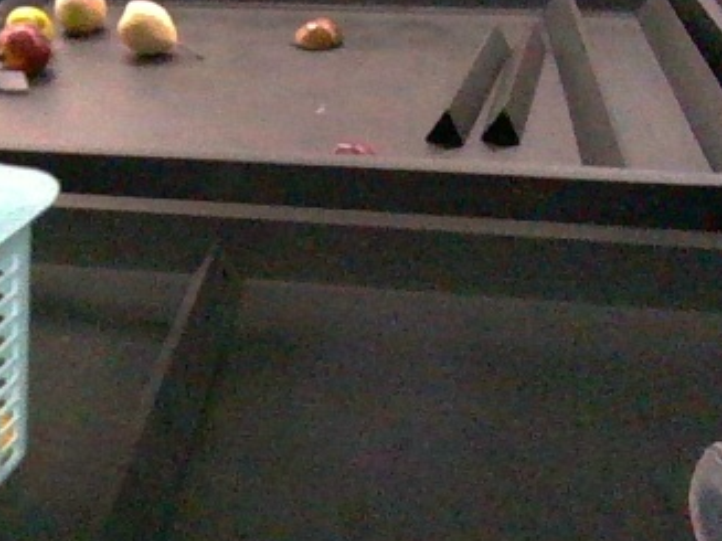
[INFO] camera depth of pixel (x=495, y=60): 128 centimeters
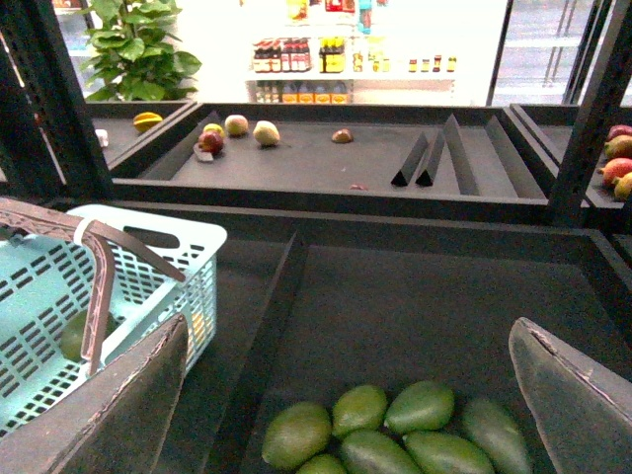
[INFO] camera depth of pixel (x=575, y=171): 72 centimeters
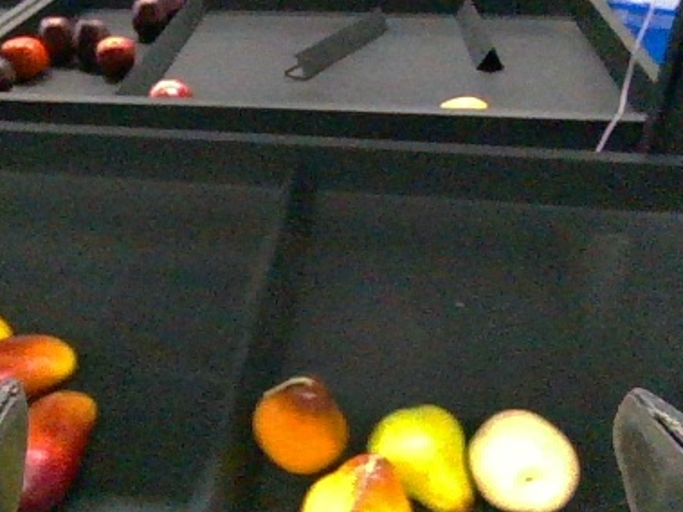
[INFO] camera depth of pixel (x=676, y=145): 94 centimeters
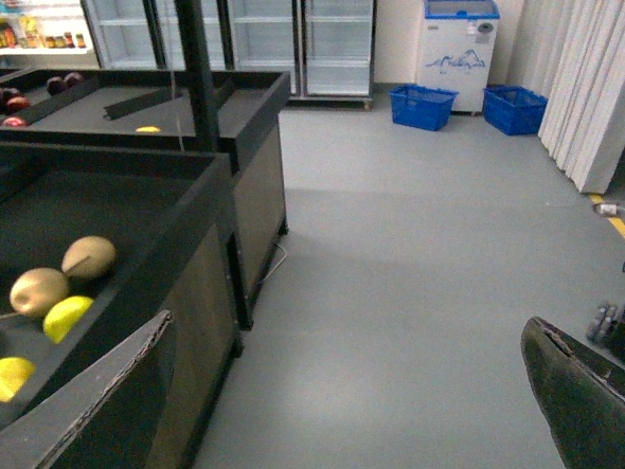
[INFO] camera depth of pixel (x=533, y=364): 10 centimeters
